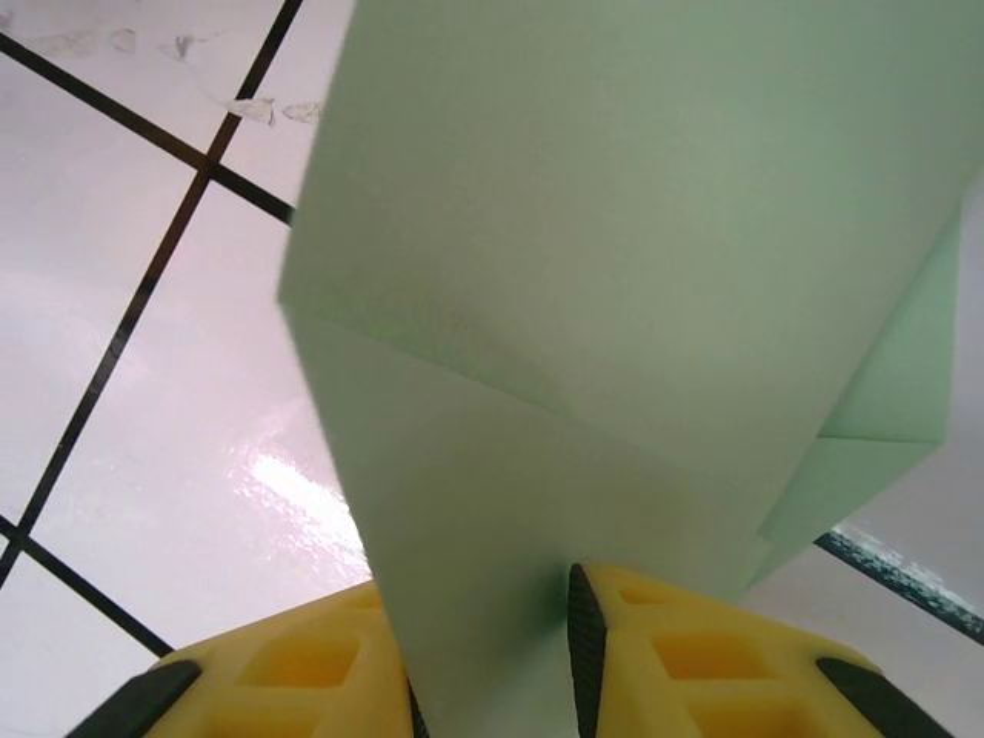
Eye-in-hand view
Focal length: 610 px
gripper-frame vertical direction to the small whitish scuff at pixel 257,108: up
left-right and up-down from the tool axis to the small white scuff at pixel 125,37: left 8.7 cm and up 8.0 cm
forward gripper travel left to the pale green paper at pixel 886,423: 2.6 cm
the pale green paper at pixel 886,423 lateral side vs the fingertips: right
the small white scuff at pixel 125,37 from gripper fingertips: 14.9 cm
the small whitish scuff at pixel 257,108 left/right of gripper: left
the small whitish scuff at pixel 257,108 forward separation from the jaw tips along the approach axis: 7.7 cm
